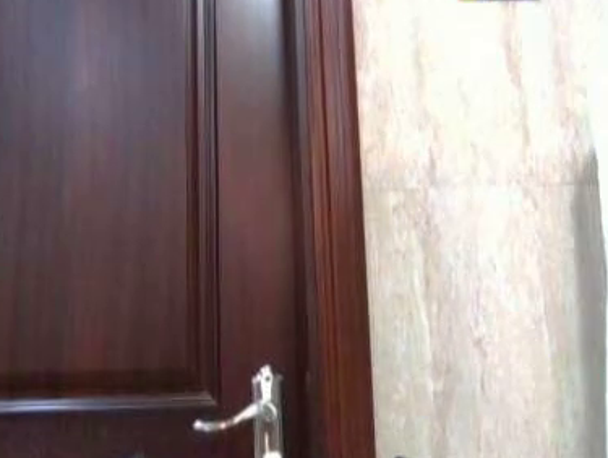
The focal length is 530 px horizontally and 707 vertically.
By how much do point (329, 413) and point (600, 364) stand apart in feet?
1.191

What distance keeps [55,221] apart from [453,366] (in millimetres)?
578

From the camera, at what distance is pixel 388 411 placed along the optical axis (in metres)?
0.674

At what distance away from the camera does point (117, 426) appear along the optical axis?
707 millimetres

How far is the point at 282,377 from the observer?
2.474 feet

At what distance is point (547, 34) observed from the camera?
81.5cm

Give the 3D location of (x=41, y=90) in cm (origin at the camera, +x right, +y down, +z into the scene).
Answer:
(-40.2, -16.0, 78.4)

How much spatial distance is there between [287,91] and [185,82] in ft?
0.522

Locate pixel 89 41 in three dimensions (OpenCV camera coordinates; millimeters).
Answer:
(-334, -219, 812)

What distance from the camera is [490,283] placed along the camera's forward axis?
72.7cm

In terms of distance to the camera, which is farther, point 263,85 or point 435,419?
point 263,85

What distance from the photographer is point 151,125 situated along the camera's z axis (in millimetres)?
801

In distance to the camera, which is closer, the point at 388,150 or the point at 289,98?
the point at 388,150

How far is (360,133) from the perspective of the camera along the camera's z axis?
74.6cm

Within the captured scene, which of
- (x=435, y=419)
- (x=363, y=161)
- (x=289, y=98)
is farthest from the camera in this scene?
(x=289, y=98)

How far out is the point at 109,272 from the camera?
0.748 meters

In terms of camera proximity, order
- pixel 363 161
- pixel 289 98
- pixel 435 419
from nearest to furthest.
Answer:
1. pixel 435 419
2. pixel 363 161
3. pixel 289 98

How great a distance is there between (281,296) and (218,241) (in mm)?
112

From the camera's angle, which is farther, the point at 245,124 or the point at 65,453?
the point at 245,124

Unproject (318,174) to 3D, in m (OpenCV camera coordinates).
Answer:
(0.018, -0.053, 0.715)

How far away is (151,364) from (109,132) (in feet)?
0.898

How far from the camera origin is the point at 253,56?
0.846 m

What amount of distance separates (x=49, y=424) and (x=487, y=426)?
1.936 ft
